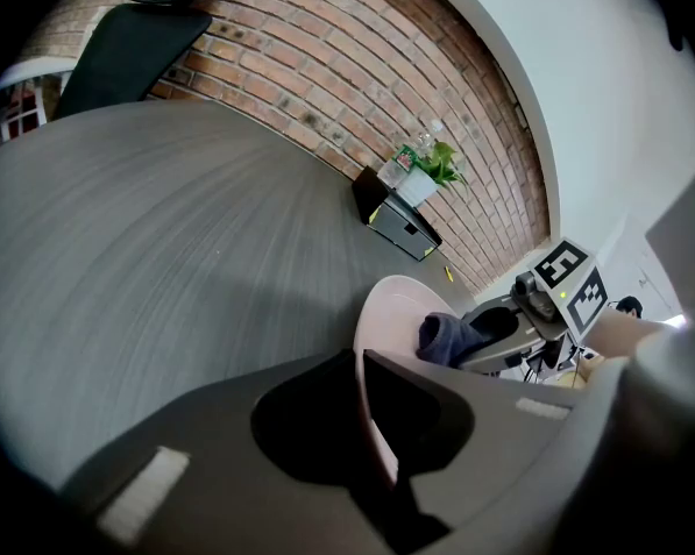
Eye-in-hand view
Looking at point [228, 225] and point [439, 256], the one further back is point [439, 256].
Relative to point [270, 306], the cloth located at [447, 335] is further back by 4.7 centimeters.
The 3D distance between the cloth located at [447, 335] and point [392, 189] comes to 44.4 centimeters.
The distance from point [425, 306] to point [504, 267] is 129.0 centimeters.
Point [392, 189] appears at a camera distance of 47.1 centimeters.
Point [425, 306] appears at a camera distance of 22.0 centimeters.
